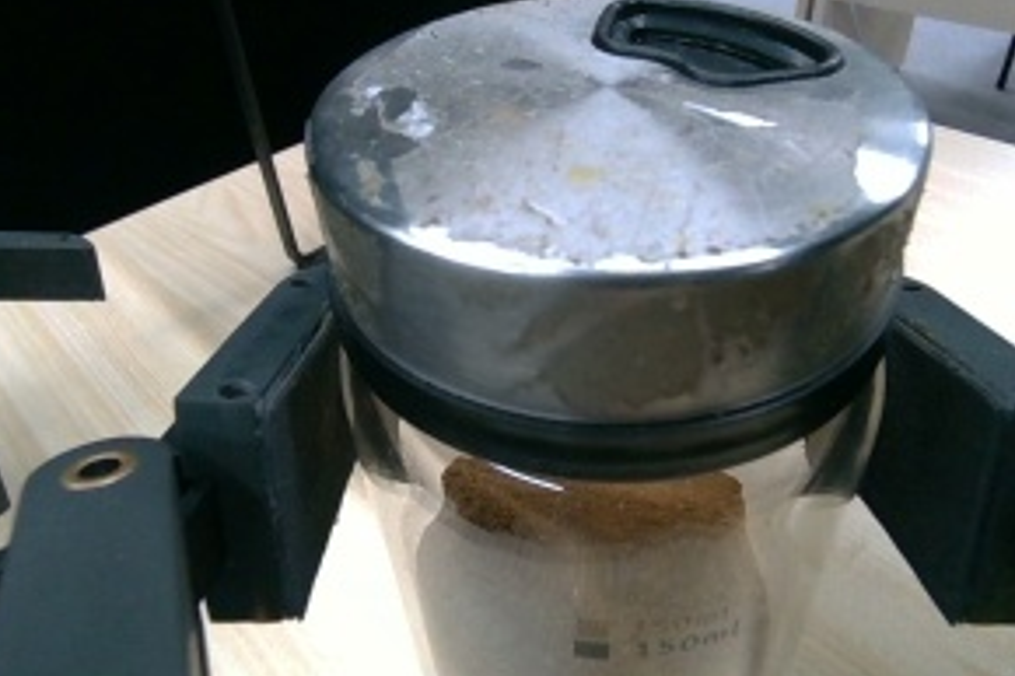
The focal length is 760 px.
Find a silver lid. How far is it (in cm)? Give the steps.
Position in the image: (617, 229)
Edges: (320, 206), (911, 206)
Apparent size = 911 - 320 = 591 px
Physical size: about 4.0 cm
Distance = focal length * physical size / apparent size = 760 * 4.0 / 591 = 5.1 cm
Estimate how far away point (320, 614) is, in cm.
23.6
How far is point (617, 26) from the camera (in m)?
0.070
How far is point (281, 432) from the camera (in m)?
0.062
